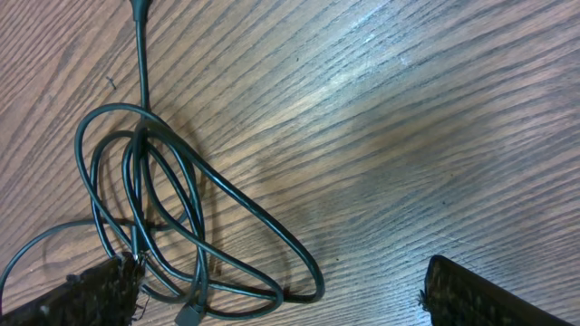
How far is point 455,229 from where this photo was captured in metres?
0.152

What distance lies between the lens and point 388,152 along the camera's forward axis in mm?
156

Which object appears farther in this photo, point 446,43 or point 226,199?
point 226,199

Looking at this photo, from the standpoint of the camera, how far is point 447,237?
15.4cm

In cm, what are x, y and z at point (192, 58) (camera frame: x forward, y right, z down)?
(18.0, -5.8, -6.3)

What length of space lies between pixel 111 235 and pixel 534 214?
273mm

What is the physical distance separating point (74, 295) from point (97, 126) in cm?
18.2

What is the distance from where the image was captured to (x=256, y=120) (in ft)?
0.573

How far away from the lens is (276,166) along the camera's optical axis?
176 millimetres

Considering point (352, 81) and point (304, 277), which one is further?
point (304, 277)

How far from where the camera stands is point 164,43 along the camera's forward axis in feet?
0.604

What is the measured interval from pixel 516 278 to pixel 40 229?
347mm

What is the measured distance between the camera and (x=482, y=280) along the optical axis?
0.074 meters

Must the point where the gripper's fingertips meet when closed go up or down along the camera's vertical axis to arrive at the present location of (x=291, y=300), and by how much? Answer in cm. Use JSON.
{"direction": "down", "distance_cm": 5.4}

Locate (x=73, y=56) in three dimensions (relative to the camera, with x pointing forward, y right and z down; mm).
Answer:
(208, -153, -75)

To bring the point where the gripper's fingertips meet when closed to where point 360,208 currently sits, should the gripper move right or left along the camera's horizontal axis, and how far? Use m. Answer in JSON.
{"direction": "right", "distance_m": 0.041}

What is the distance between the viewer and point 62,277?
0.256 m

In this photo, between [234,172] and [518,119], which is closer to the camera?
[518,119]

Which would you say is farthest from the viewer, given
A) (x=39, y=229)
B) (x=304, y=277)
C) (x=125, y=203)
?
(x=39, y=229)

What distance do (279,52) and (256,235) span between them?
0.113m

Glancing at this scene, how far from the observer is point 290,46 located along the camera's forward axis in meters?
0.161

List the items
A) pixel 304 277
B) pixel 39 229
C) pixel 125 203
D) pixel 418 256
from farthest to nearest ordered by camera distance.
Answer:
1. pixel 39 229
2. pixel 125 203
3. pixel 304 277
4. pixel 418 256

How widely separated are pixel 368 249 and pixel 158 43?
0.591 feet

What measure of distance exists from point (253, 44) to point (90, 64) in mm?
125

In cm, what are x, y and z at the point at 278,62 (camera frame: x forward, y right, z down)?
(16.5, -0.5, -5.5)

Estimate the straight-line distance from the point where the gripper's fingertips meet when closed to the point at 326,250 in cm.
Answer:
8.6

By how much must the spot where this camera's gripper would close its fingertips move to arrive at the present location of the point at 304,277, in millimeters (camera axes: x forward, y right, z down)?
(89, 11, 38)
